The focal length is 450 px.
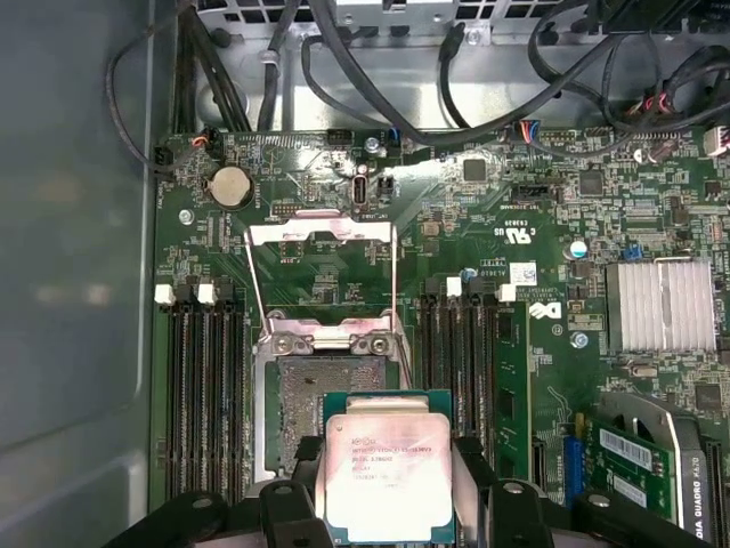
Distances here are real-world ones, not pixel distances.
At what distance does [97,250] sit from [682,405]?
0.28 m

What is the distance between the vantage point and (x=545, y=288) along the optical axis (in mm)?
222

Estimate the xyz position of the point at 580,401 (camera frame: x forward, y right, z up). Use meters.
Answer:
(0.217, 0.105, -0.059)

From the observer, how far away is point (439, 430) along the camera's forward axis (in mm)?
153

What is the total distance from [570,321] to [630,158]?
0.09 meters

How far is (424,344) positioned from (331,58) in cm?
16.3

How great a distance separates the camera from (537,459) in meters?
0.21

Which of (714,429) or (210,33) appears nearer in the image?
(714,429)

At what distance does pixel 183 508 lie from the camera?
0.339ft

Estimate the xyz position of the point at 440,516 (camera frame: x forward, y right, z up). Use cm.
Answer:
(15.2, 2.7, -8.0)

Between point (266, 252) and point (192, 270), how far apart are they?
0.126ft

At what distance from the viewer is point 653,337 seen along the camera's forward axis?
21.1 cm

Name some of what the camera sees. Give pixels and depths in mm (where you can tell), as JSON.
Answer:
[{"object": "green circuit board", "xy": [548, 206], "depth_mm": 225}, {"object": "cpu cover", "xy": [322, 218]}]

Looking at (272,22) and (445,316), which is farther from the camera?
(272,22)

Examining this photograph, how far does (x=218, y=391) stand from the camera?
0.22 m

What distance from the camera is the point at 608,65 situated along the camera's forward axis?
0.22 m

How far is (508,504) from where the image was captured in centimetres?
10.3

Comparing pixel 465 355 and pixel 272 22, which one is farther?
pixel 272 22
